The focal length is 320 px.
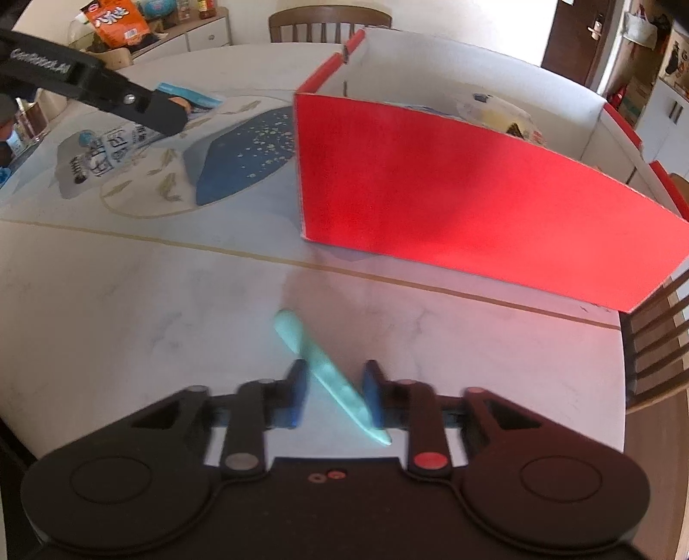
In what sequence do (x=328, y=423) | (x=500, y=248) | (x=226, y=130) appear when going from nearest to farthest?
1. (x=328, y=423)
2. (x=500, y=248)
3. (x=226, y=130)

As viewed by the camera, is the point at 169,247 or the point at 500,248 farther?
the point at 169,247

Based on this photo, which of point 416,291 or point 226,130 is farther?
point 226,130

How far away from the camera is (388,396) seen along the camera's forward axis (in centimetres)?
9.9

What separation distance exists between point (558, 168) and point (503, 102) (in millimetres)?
137

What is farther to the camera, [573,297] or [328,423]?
[573,297]

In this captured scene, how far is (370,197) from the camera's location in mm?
171

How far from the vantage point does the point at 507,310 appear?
0.193 m

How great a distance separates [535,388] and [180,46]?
1271 mm

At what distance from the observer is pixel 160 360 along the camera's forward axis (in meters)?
0.171

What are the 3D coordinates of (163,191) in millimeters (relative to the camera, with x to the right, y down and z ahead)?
(-161, -96, 256)

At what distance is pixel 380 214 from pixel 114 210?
9.79 inches

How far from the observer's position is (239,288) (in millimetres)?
200

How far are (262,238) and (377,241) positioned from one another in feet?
0.271

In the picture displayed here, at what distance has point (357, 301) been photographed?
196 millimetres

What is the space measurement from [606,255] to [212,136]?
37.8 centimetres

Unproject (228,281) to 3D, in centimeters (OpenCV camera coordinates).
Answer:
(-7.2, -0.9, 20.3)

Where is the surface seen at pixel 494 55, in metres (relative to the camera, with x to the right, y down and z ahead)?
(0.156, -0.236, 0.223)

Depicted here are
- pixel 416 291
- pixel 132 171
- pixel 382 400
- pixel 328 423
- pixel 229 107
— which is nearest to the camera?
pixel 382 400

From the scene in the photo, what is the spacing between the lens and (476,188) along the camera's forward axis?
0.145m

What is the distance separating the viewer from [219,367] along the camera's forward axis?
0.171 m

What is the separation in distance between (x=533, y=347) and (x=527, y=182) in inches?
4.22

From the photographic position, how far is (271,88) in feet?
1.243
